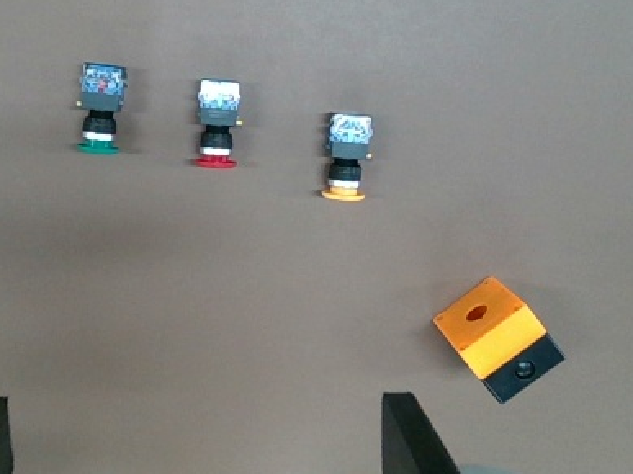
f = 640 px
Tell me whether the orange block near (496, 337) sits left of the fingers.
Nope.
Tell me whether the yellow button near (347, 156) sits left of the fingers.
Nope.
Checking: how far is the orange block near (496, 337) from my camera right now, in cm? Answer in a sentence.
The range from the camera to the orange block near (496, 337) is 54.0 cm.
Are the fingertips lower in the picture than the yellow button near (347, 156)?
Yep.
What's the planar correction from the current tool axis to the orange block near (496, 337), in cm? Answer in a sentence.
The alignment correction needed for the orange block near (496, 337) in the gripper's frame is 23.6 cm to the right and 12.2 cm down.
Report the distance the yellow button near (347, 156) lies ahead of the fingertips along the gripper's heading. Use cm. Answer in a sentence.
Only counting the approach direction, the yellow button near (347, 156) is forward of the fingertip plane by 40.1 cm.
